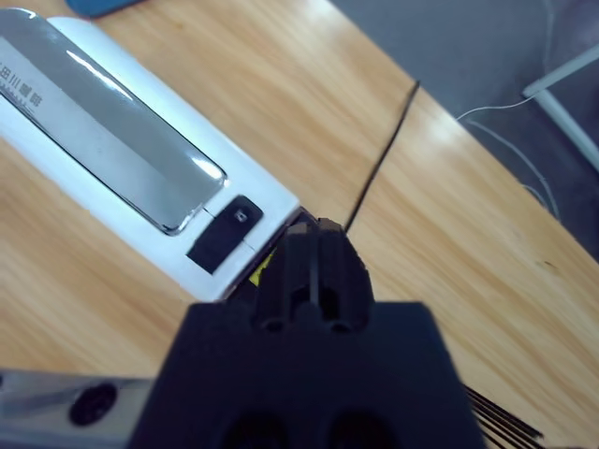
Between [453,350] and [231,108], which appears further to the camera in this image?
[453,350]

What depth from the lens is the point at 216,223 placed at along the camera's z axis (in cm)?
16.2

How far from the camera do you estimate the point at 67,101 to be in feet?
0.505

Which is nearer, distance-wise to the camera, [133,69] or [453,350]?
[133,69]

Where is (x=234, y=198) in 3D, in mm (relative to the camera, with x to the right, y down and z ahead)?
(-43, -23, 166)

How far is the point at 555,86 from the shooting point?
1.436m

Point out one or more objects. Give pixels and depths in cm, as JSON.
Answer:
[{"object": "white coffee machine", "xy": [111, 140], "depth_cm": 15.7}]

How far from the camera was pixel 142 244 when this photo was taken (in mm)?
165

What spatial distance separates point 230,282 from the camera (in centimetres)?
16.7

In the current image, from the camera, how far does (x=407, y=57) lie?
4.248ft

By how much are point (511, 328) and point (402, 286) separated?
0.649ft

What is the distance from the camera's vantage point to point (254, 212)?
6.57 inches

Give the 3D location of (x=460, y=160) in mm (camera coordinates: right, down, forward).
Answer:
(243, -123, 442)

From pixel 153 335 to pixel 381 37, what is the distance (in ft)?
4.924

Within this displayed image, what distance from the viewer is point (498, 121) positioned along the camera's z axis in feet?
4.436

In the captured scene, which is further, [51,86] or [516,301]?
[516,301]

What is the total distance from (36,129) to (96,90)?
0.041 m

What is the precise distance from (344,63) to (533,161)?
143.8 cm
